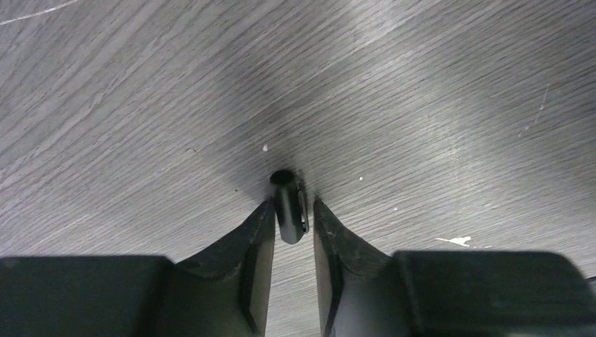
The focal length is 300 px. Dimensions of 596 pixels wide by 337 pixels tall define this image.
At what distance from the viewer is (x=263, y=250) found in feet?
0.343

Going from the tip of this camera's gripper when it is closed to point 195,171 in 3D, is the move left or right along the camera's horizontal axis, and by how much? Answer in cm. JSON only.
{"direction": "left", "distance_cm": 4.3}

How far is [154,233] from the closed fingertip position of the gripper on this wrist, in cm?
7.8

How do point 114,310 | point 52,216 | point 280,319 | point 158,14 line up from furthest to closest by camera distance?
point 280,319 > point 52,216 > point 158,14 > point 114,310

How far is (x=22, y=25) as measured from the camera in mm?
90

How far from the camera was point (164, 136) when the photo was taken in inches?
4.70

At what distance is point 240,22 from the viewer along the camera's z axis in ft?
0.298

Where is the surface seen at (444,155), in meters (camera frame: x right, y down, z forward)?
(0.062, -0.006, 0.128)

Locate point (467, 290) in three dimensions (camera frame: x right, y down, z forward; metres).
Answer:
(0.018, 0.013, 0.032)

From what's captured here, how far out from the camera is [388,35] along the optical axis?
9.4 cm

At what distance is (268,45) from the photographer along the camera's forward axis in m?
0.096

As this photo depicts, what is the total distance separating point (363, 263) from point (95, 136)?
0.366 feet

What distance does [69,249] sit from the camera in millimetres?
173

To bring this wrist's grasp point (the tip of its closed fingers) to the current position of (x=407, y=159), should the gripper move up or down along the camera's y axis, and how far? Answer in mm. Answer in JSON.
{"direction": "up", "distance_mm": 22}

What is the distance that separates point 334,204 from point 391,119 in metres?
0.053

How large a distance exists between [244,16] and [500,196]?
0.464 feet

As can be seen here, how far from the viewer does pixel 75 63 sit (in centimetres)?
9.8

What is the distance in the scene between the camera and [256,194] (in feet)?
0.471

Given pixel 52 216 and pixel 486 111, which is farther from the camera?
pixel 52 216

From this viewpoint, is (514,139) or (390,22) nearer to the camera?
(390,22)

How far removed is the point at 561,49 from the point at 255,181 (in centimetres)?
12.1

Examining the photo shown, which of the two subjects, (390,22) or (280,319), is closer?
(390,22)

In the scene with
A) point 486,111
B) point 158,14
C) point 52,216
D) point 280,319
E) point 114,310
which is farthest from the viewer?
point 280,319

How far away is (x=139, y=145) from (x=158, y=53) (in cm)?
4.2

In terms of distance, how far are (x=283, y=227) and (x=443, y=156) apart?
0.080m

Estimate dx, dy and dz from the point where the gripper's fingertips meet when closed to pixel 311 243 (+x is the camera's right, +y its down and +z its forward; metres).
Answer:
(0.010, 0.024, 0.023)

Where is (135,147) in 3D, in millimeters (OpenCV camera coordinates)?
(-66, -10, 123)
